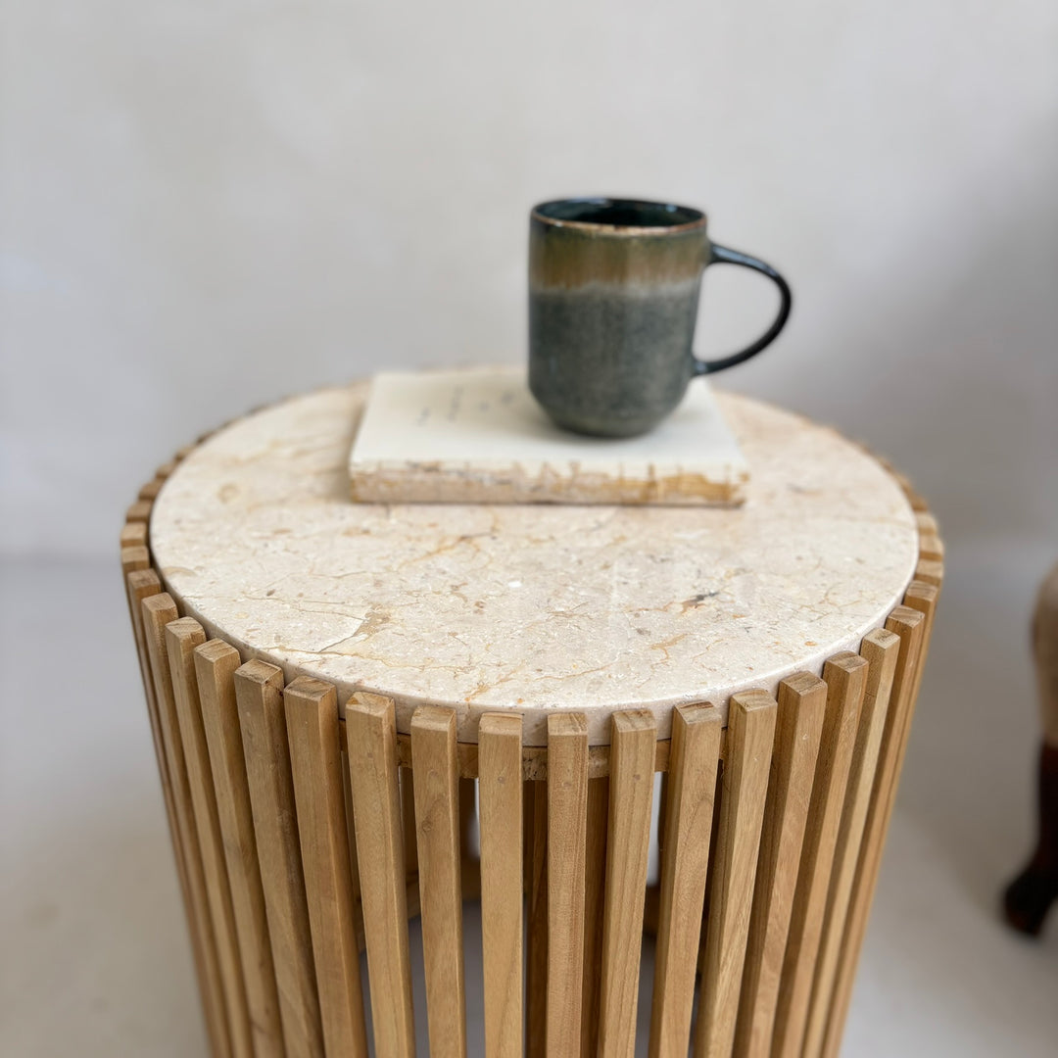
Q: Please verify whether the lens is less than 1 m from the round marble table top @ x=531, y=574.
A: yes
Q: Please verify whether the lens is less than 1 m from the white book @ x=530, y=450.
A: yes
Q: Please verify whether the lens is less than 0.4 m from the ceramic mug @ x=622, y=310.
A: no
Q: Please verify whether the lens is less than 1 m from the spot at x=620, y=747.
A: yes
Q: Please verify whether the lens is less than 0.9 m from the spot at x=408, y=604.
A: yes
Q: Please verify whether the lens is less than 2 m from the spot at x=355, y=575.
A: yes
